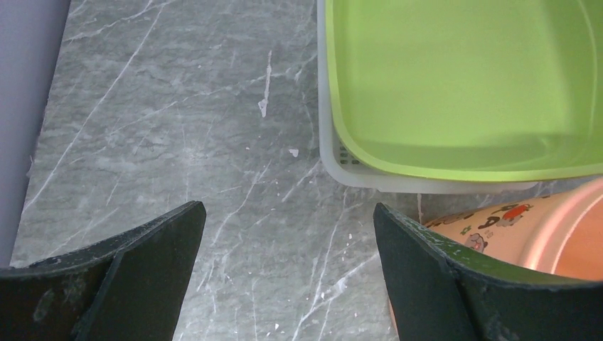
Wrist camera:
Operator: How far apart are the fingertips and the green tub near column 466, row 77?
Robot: About 0.328 m.
